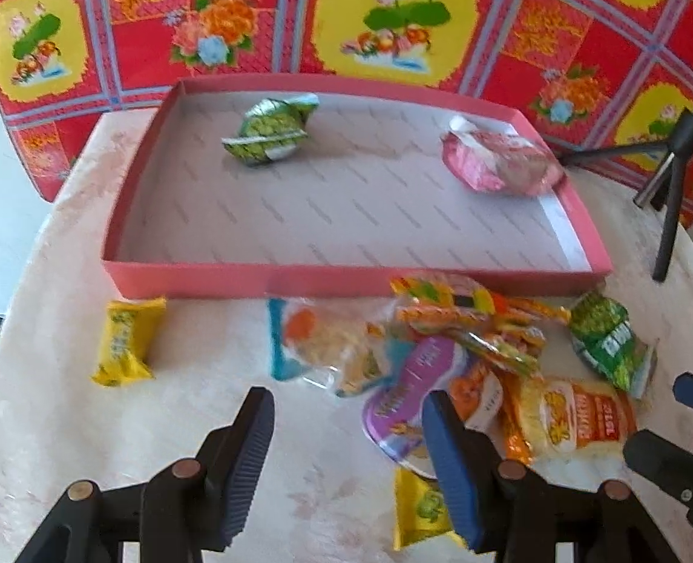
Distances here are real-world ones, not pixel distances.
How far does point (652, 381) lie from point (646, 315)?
0.191 feet

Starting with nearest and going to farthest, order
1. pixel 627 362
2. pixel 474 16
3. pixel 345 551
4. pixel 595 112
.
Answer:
pixel 345 551 < pixel 627 362 < pixel 474 16 < pixel 595 112

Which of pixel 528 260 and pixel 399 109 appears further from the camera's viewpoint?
pixel 399 109

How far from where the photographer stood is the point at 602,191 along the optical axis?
0.301 metres

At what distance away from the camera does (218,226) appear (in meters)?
0.193

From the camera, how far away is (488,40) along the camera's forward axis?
0.222m

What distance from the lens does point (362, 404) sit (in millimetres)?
155

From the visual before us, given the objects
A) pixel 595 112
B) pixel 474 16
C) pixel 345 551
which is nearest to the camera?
pixel 345 551

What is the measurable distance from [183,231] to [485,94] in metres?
0.253

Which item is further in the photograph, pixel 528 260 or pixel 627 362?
pixel 528 260

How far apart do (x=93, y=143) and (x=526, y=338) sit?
31.3 centimetres

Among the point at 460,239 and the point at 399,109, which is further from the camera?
the point at 399,109

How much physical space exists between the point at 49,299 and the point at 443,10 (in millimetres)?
309

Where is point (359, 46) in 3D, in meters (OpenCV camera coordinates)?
(0.009, -0.173, 0.233)

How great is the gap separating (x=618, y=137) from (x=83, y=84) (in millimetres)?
498

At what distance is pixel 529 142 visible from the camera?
23.8cm

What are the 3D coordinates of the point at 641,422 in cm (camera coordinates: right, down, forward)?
(19.1, 8.7, 16.9)

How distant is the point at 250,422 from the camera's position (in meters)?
0.093

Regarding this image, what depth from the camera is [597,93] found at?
0.245 meters

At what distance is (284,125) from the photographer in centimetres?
20.5

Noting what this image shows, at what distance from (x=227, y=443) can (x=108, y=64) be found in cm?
29.9

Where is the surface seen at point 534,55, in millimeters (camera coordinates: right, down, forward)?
(149, -182, 228)

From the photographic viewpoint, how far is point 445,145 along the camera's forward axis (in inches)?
9.87
